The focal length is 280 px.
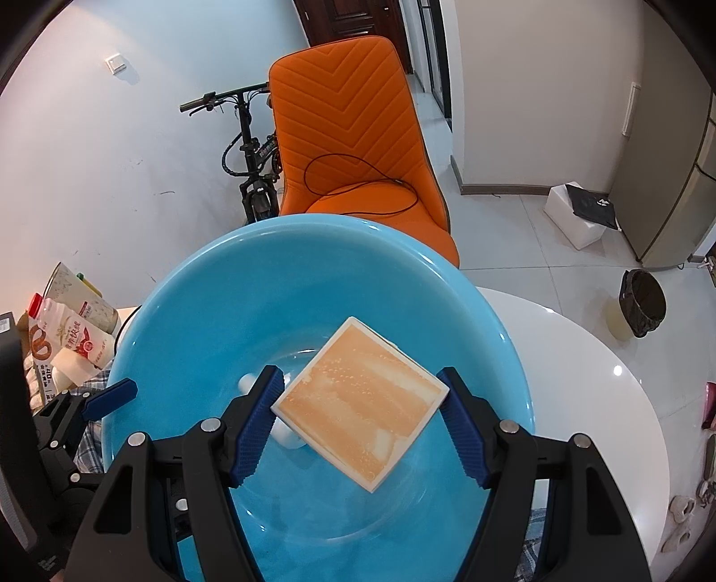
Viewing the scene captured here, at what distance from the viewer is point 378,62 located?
19.82 inches

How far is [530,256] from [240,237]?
1216mm

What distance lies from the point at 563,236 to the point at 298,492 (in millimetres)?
1448

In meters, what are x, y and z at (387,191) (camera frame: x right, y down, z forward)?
(0.091, -0.314, 0.757)

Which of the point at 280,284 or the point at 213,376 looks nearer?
the point at 280,284

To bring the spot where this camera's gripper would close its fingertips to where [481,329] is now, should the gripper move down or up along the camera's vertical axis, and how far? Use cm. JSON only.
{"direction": "up", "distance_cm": 2.2}

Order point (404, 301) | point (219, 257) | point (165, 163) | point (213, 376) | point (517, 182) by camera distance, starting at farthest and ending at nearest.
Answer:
point (517, 182)
point (165, 163)
point (213, 376)
point (219, 257)
point (404, 301)

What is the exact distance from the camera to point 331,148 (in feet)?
2.320

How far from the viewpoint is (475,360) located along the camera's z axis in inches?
4.88

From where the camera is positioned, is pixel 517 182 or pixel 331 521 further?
pixel 517 182

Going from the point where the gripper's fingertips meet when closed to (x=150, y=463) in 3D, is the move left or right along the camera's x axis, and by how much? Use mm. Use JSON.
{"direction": "left", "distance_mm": 62}

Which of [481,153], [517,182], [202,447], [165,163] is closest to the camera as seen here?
[202,447]

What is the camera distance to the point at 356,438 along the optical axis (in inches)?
3.51

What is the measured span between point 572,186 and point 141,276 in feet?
6.388

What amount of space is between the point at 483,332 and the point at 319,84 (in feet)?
2.440

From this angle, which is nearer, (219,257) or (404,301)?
(404,301)

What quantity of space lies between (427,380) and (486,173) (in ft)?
4.682

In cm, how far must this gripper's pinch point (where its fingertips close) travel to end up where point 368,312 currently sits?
8.3

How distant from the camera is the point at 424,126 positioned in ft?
5.799

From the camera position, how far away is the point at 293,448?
0.221 metres

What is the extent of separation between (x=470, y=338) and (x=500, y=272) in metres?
1.071

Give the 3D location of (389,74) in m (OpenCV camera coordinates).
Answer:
(0.085, -0.571, 0.524)

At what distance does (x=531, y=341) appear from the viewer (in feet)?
0.736

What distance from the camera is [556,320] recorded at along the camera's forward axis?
0.226m

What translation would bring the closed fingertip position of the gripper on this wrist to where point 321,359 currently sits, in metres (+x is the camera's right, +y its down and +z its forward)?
(-0.014, -0.014, -0.026)

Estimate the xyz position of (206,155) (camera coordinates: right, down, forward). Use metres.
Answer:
(-0.767, -0.737, 1.120)

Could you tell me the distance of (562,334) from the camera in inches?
8.57
